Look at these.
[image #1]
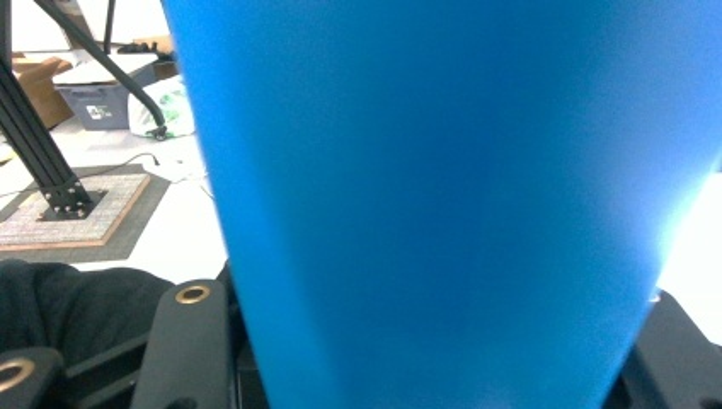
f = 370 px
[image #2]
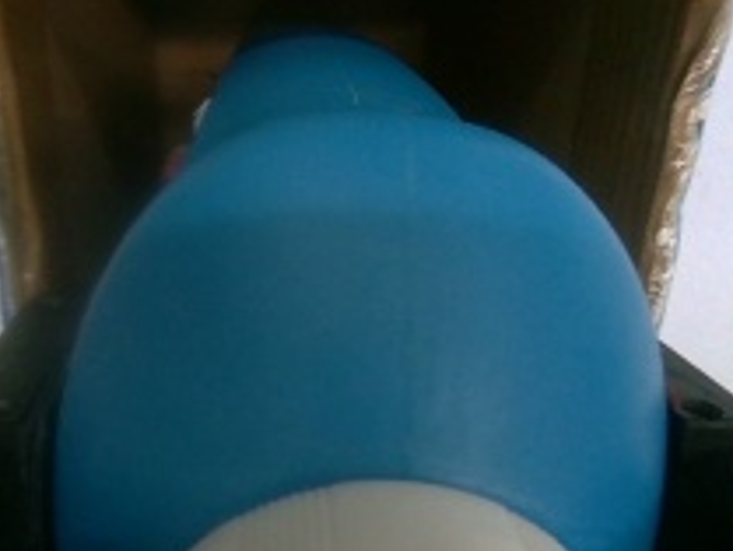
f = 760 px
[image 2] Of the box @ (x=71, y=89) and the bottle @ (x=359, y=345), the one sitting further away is the box.
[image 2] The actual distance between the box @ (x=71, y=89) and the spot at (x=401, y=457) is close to 10.4 cm.
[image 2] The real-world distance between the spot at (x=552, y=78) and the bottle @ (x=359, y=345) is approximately 10.4 cm.
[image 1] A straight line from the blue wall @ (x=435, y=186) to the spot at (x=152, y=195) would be 167.8 cm long.
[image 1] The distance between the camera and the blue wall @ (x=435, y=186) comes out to 4.3 cm.
